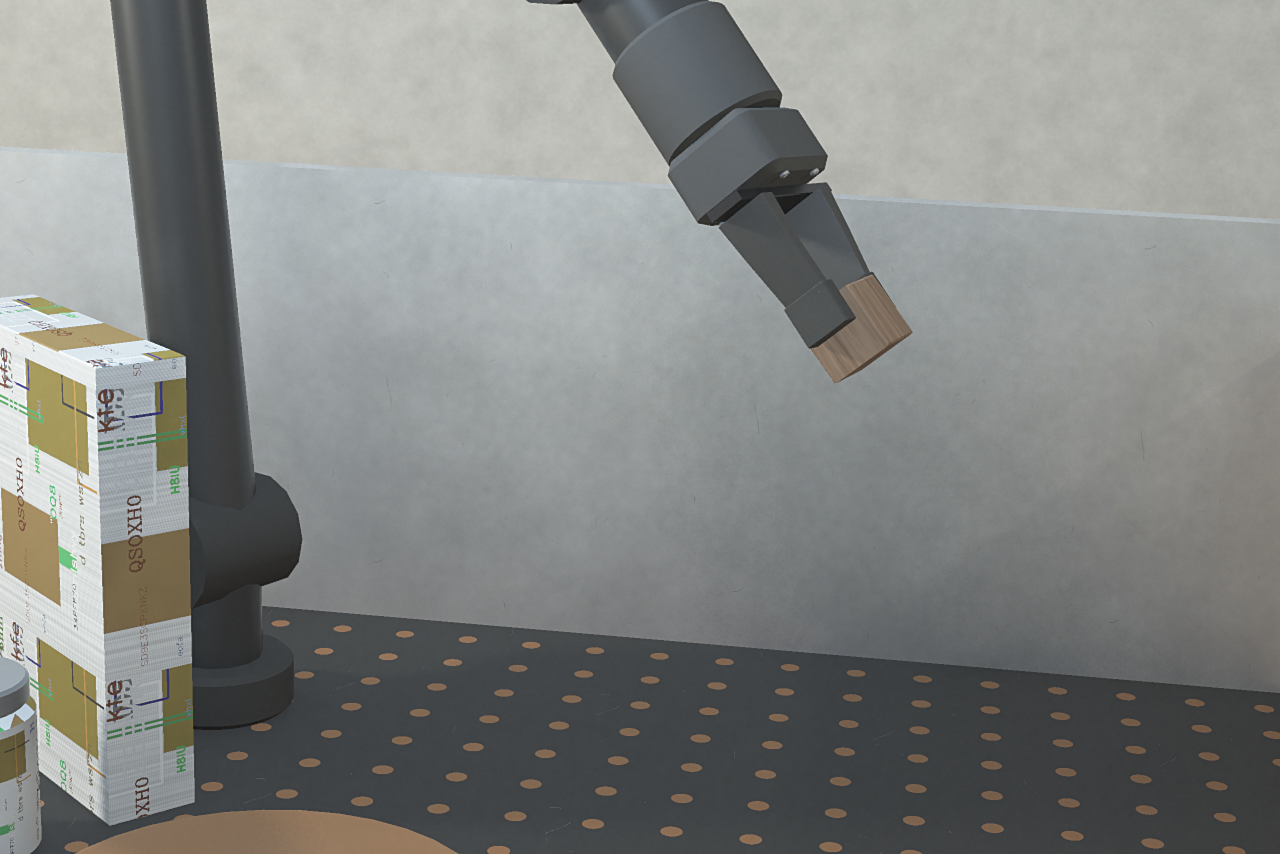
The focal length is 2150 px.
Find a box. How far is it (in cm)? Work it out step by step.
Pixel: (98, 555)
Edges: (89, 317), (99, 817)
Size in pixels = √((99 − 89)² + (817 − 317)²) = 500 px
Real size ≈ 29.0 cm
Distance = focal length × real size ÷ size in pixels = 2150 × 29.0 ÷ 500 = 124.7 cm
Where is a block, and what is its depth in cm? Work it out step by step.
Pixel: (862, 331)
Edges: (815, 354), (891, 301)
Size in pixels = √((891 − 815)² + (354 − 301)²) = 93 px
Real size ≈ 4.7 cm
Distance = focal length × real size ÷ size in pixels = 2150 × 4.7 ÷ 93 = 108.7 cm
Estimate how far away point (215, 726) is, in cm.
136.4
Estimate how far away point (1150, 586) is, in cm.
149.0
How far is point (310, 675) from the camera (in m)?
1.46
